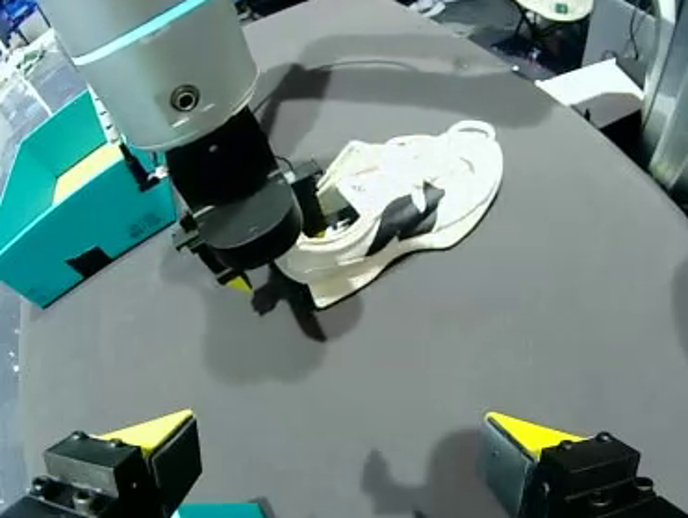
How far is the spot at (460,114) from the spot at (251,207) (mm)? 414 mm
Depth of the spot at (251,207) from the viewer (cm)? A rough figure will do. 25 cm
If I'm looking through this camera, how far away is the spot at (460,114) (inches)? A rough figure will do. 21 in
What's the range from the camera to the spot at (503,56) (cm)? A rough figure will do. 190 cm
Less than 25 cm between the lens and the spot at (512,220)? nope
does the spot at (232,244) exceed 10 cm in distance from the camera yep
